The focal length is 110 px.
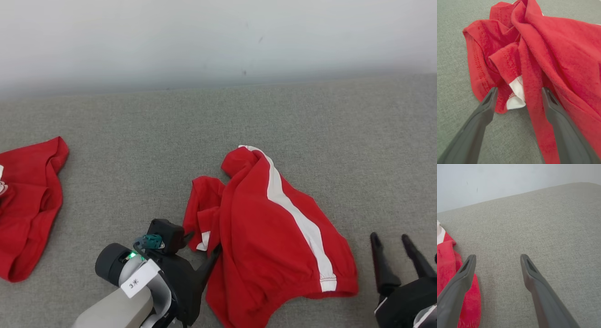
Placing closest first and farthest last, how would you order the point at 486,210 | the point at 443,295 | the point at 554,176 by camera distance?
the point at 443,295, the point at 486,210, the point at 554,176

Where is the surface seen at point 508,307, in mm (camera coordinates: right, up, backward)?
(-13, -76, -136)

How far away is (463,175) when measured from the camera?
0.417 metres

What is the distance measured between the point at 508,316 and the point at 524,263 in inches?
3.17

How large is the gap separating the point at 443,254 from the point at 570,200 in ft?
0.977

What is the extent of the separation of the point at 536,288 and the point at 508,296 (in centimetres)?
8.2

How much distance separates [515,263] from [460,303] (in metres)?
0.110

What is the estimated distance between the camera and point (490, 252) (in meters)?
0.186

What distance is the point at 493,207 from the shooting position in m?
0.302

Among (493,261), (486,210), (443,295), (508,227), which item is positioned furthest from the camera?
(486,210)

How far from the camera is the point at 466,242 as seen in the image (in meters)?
0.204

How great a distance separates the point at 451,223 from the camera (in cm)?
25.9

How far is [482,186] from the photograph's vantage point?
46.1cm

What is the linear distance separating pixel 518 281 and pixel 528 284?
0.074 metres

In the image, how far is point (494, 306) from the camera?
0.137m

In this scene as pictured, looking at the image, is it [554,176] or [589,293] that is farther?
[554,176]

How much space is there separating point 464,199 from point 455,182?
0.244 ft

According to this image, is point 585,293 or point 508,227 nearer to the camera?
point 585,293

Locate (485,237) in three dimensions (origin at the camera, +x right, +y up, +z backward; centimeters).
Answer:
(-6.6, 1.7, -21.2)

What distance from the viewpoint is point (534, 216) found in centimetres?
24.8

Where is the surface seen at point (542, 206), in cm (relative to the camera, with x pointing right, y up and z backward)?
(5.5, 9.6, -27.7)

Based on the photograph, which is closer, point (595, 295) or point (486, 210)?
point (595, 295)

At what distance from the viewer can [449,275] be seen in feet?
0.371
